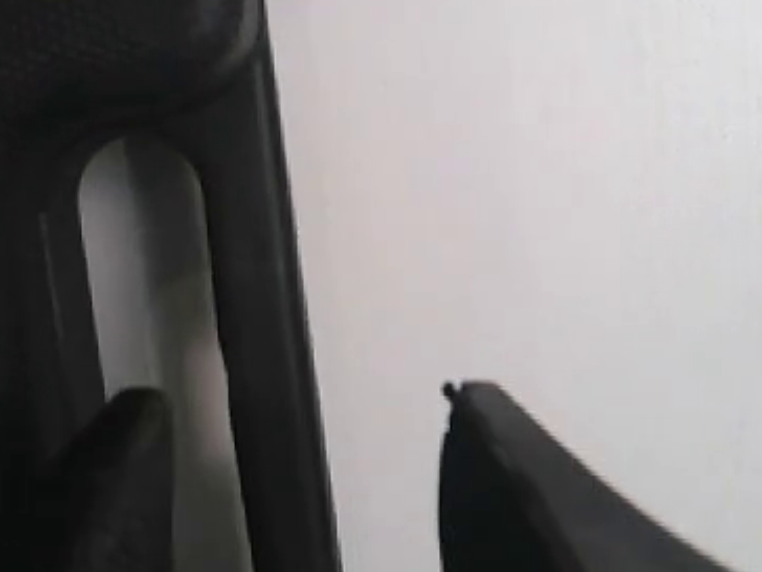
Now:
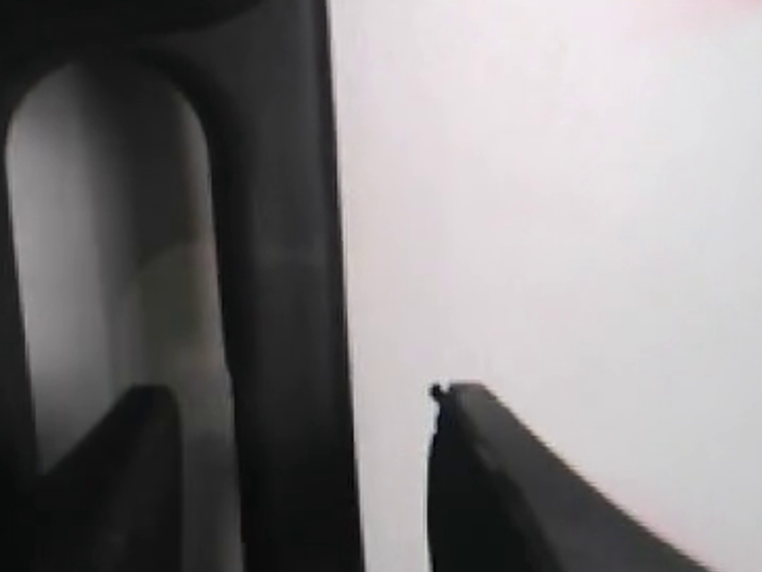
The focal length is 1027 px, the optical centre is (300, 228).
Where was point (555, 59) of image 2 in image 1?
out of view
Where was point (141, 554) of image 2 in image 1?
on the gripper
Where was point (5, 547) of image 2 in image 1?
on the gripper
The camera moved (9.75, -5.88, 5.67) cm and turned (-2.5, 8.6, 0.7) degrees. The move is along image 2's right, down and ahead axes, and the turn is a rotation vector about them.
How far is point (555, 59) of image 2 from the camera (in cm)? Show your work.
Same point in image 1: out of view, so can't triangulate
Depth ~ 15.1 cm
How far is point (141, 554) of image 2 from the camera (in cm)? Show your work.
Same point in image 1: it moves with the camera, so can't triangulate
Depth ~ 9.4 cm
